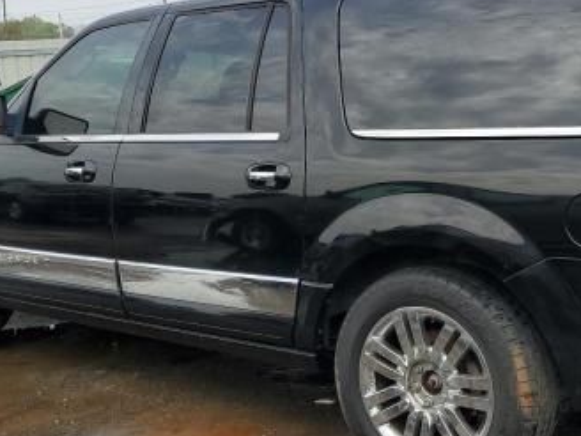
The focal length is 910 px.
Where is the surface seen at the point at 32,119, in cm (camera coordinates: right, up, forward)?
(-126, 48, 468)

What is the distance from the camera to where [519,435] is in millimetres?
2929

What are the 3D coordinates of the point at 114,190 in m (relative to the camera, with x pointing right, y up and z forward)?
(-0.78, 0.12, 4.19)

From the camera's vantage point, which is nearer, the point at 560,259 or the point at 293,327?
the point at 560,259

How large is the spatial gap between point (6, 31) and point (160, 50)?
148 feet

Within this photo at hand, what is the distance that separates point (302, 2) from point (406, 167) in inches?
35.7

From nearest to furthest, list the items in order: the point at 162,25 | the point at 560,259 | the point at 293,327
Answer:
the point at 560,259 < the point at 293,327 < the point at 162,25

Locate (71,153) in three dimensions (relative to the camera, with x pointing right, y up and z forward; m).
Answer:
(-1.02, 0.30, 4.43)

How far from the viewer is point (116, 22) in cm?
449

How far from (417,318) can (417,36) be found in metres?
1.02

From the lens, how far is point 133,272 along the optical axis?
4.16 meters

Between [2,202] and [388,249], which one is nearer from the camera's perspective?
[388,249]

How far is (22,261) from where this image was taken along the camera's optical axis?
15.5 ft

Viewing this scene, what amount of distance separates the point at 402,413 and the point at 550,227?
92 centimetres

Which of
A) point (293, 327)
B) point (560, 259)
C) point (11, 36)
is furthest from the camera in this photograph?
point (11, 36)

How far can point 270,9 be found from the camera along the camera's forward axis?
3805 millimetres

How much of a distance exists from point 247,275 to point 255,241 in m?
0.15

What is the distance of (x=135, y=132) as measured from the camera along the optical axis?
165 inches

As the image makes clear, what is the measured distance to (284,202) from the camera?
11.6 ft

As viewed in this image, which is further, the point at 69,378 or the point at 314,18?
the point at 69,378

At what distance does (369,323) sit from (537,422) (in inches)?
27.3

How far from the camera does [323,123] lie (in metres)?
3.48

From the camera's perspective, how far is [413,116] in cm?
324
